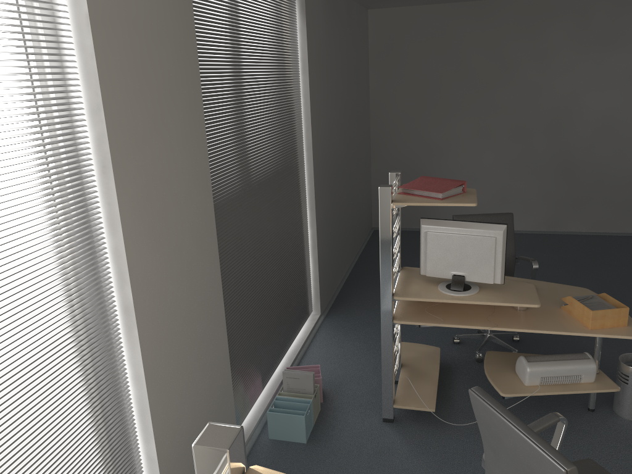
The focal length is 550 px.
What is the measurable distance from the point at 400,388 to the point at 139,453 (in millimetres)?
1882

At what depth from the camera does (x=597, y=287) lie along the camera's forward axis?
18.2 feet

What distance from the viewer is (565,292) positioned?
3.64 meters

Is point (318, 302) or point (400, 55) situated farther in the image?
point (400, 55)

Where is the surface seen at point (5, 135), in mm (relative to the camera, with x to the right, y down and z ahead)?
(-927, -303, 1635)

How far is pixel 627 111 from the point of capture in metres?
6.75

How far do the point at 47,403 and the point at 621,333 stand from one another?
2.88 m

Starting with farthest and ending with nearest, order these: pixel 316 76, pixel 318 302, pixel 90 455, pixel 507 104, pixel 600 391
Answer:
1. pixel 507 104
2. pixel 318 302
3. pixel 316 76
4. pixel 600 391
5. pixel 90 455

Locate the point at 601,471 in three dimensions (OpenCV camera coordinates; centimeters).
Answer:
(120, 99, 230)

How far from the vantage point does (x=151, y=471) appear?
2406mm

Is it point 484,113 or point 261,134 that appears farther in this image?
point 484,113

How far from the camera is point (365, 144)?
7.22 meters

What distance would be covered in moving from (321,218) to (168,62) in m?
2.83

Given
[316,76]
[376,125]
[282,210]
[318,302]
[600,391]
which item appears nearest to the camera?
[600,391]

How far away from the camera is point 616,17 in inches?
256

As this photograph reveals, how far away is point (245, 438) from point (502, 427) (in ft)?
6.41

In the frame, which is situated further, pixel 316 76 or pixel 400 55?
pixel 400 55

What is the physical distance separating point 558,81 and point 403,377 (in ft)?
15.9

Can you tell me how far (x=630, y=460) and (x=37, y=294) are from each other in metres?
3.22

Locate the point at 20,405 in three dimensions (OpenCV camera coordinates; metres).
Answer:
(-0.93, 0.53, 1.72)

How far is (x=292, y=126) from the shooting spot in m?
4.35

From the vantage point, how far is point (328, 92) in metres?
5.20

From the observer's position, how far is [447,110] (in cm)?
728
